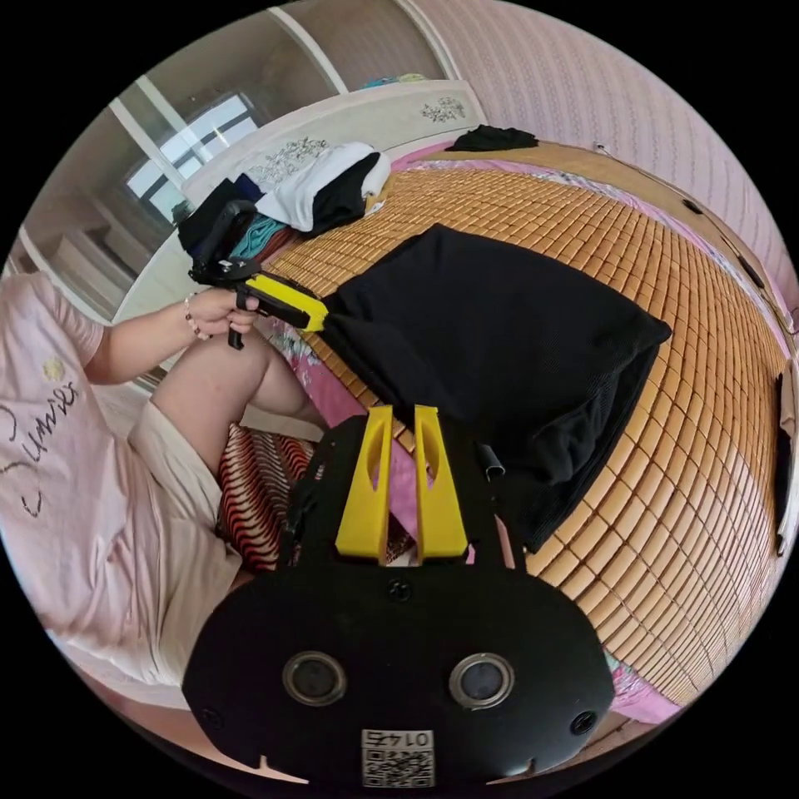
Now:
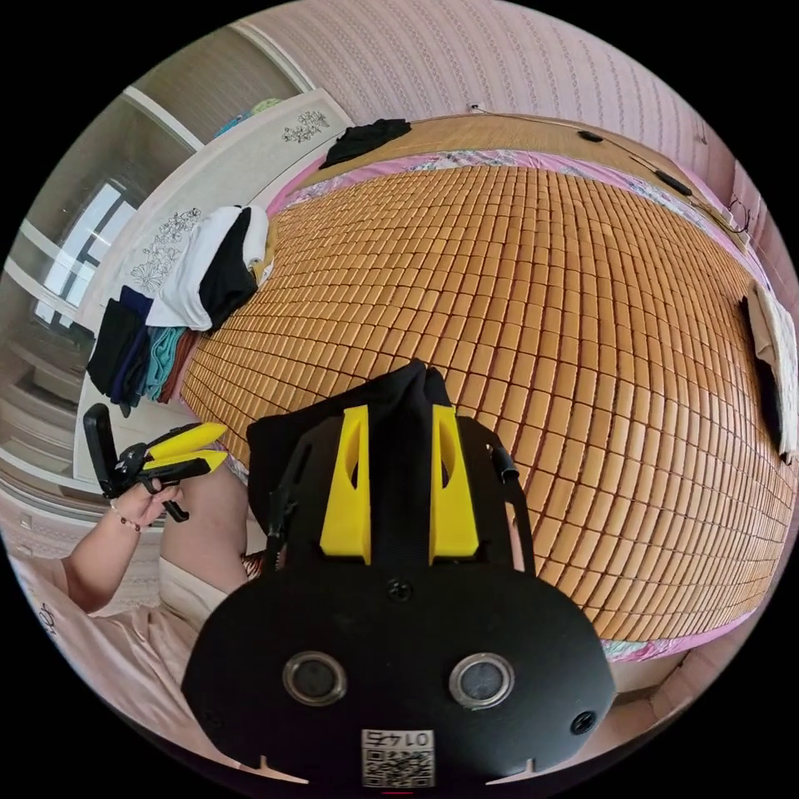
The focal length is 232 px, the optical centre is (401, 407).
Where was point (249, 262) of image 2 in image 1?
[365, 192]
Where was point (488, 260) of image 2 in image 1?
[568, 248]
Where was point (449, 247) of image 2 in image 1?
[540, 230]
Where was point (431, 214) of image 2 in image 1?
[533, 206]
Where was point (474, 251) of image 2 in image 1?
[559, 239]
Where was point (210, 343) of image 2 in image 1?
[301, 246]
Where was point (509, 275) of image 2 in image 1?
[582, 261]
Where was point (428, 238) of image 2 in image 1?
[525, 219]
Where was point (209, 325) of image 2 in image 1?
[310, 228]
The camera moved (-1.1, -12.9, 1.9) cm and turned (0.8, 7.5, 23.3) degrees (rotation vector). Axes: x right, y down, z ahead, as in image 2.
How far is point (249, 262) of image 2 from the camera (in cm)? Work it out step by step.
In image 1: (365, 192)
Lens distortion: too large to triangulate
Depth ~ 41.8 cm
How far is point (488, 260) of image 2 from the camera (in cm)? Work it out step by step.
In image 1: (568, 248)
Lens distortion: too large to triangulate
Depth ~ 27.9 cm
